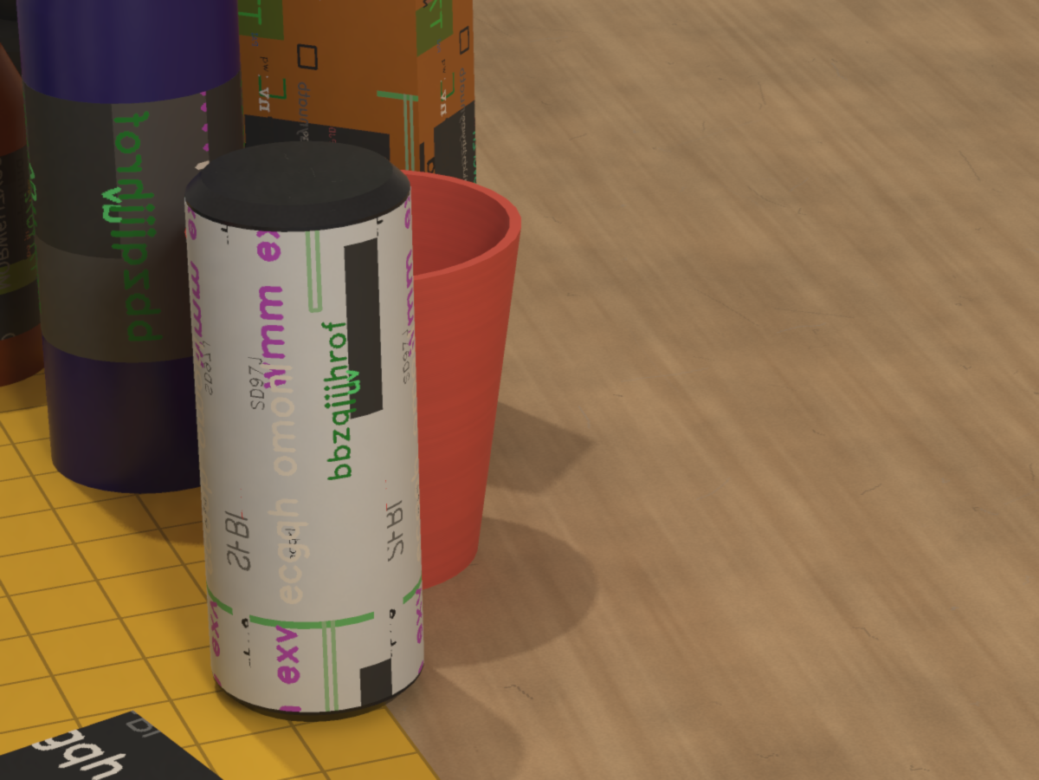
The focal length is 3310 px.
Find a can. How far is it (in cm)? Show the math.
Pixel: (307, 426)
Edge pixels: (296, 141), (312, 721)
Size in the image = sqrt((312 - 296)^2 + (721 - 141)^2) = 580 px
Real size: about 14.0 cm
Depth = focal length * real size / size in the image = 3310 * 14.0 / 580 = 79.9 cm
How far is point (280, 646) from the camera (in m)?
0.796
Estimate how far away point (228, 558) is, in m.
0.795
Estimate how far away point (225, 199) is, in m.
0.760
